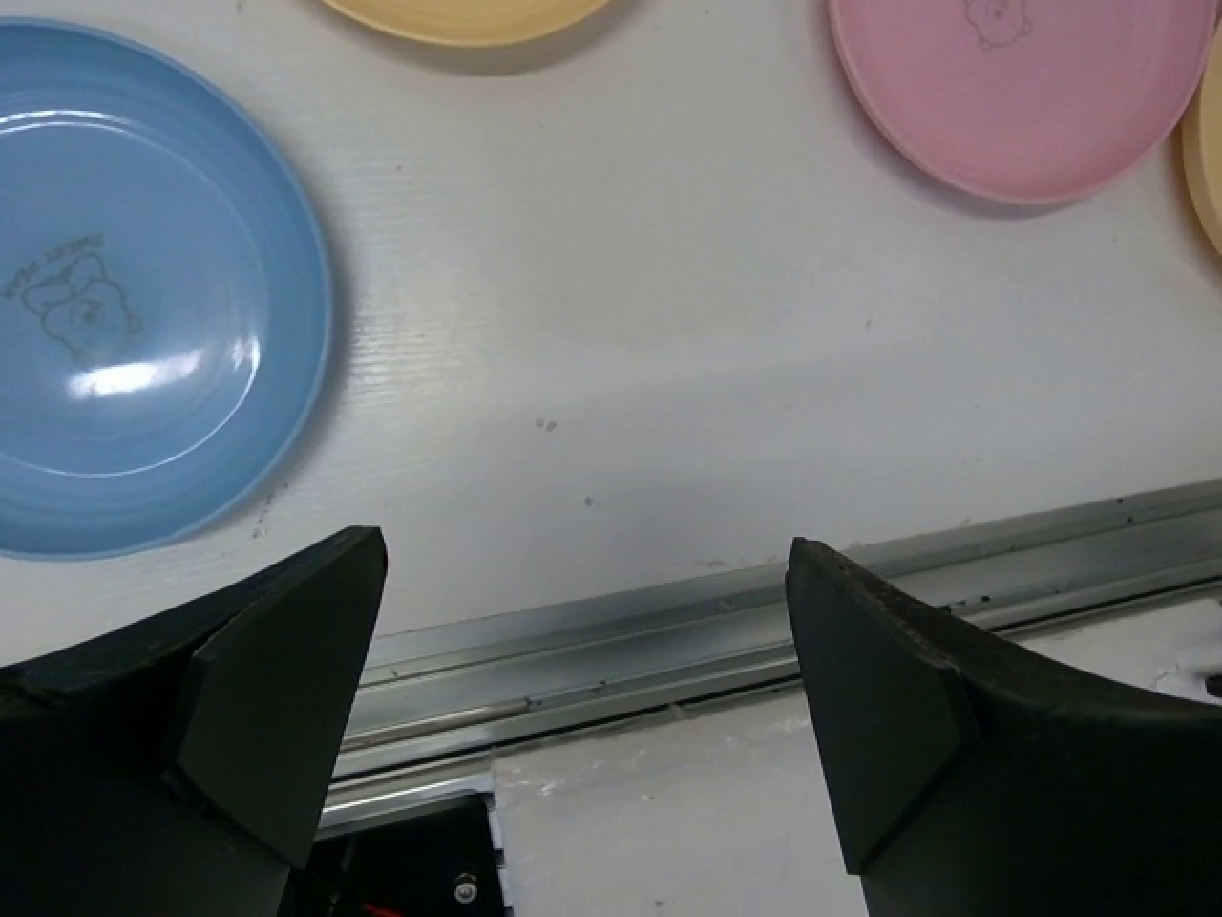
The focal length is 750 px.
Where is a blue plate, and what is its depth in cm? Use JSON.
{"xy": [167, 276], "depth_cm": 29.9}
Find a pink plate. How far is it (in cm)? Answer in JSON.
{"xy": [1020, 100], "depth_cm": 36.8}
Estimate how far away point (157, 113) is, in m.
0.288
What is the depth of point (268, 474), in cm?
31.7
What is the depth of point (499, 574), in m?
0.340
